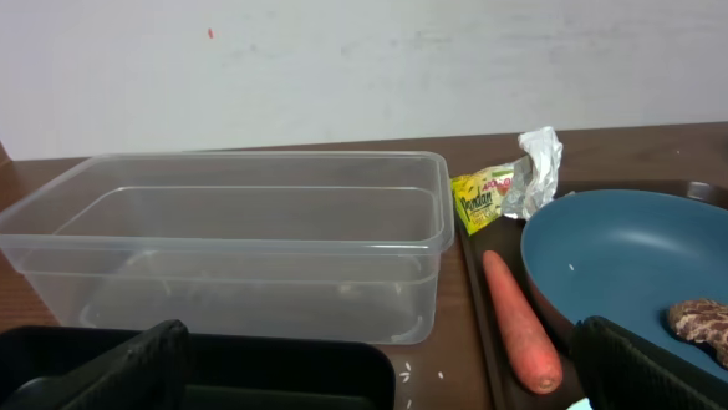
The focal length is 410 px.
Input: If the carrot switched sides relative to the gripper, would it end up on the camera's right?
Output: no
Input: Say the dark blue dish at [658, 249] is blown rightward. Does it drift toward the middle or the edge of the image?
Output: the edge
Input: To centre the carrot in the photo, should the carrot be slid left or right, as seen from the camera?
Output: left
